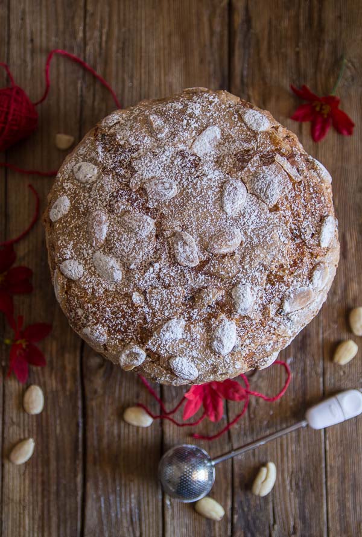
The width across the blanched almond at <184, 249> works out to fifteen millimetres.
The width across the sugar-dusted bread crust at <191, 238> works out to one hundred eighty-seven millimetres.
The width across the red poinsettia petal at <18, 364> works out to fourteen millimetres.
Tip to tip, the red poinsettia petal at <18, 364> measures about thirty millimetres.
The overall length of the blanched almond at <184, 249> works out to twenty-four millimetres.
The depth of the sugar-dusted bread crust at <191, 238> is four hundred fifty millimetres.
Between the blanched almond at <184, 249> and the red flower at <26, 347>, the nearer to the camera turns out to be the blanched almond.
